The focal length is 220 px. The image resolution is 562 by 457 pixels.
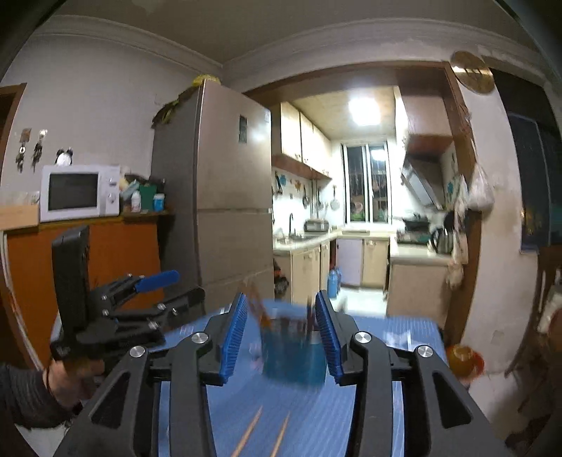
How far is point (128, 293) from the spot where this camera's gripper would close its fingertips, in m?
0.19

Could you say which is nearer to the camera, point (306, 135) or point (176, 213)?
point (176, 213)

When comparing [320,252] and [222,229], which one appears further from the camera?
[320,252]

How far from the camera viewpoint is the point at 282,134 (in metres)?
1.90

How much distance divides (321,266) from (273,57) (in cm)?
220.3

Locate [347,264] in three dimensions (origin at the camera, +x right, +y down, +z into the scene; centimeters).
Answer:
(96.8, 35.5, 296.4)

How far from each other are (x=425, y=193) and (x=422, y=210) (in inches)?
35.06

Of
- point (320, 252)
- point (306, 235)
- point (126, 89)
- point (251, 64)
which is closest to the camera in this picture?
point (126, 89)

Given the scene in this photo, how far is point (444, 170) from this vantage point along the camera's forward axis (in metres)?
1.49

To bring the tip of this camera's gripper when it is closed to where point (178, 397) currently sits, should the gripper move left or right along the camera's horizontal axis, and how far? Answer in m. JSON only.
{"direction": "left", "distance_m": 0.032}

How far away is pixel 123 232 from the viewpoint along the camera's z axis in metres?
0.81

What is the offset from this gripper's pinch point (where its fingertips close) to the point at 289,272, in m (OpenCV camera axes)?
(0.084, 0.237, 1.670)

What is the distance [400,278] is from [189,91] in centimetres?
177.6

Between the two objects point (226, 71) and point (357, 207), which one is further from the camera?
point (357, 207)

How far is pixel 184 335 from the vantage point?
57.6cm

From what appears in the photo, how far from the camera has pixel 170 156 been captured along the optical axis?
3.423 ft

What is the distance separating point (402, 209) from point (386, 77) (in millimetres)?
2263

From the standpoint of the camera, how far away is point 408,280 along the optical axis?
130.8 cm

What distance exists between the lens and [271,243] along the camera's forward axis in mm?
1374

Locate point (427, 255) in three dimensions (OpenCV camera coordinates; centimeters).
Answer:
(108.5, 11.1, 132.1)

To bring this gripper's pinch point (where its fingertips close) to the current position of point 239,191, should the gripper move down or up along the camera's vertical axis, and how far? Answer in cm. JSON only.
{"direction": "up", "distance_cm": 29.1}

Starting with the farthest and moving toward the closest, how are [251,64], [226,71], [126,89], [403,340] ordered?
[226,71], [251,64], [126,89], [403,340]

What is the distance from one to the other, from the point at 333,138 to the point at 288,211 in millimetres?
1535

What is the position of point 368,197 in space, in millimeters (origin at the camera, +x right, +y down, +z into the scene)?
(1438, -678, 3244)

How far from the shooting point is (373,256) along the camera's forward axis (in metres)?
2.74

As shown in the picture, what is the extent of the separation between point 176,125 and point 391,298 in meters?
1.80

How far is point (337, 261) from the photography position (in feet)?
9.97
